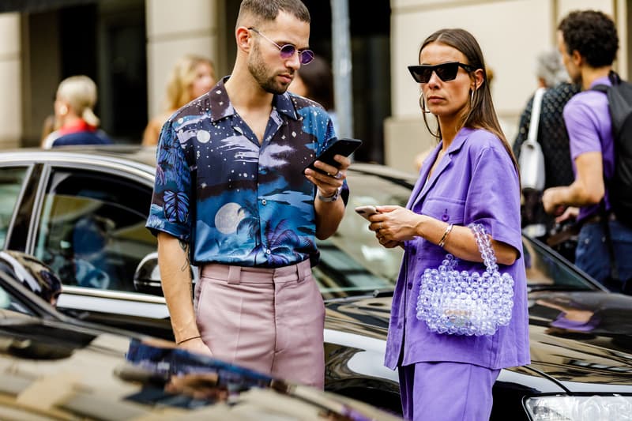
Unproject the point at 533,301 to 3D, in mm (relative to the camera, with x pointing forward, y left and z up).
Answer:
(6944, -871, -364)

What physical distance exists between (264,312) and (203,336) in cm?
20

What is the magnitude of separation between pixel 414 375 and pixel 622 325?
1.47 metres

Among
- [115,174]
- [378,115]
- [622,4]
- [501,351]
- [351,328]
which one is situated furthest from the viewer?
[378,115]

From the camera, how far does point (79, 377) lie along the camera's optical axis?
3896 millimetres

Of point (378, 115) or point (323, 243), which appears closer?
point (323, 243)

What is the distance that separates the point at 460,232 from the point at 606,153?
11.6 feet

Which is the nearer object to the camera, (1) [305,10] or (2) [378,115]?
(1) [305,10]

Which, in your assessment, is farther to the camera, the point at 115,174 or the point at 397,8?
the point at 397,8

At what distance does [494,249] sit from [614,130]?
3.38 m

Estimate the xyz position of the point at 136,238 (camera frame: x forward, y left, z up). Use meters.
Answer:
(7.51, 0.78, -0.12)

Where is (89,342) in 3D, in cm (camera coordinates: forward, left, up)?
(447, 58, -34)

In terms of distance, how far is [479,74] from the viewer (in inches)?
204

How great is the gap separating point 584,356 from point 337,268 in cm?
165

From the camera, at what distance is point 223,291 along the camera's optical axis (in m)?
5.24

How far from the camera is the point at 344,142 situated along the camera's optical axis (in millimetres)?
4867

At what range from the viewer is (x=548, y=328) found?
623cm

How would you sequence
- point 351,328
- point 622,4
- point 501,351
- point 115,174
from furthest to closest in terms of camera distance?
point 622,4
point 115,174
point 351,328
point 501,351

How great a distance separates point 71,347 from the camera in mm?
4347

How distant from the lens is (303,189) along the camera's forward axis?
5.44 metres

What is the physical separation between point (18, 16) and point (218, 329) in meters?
19.7

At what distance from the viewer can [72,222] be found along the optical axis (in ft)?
25.3

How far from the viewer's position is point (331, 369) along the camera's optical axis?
5.88 meters
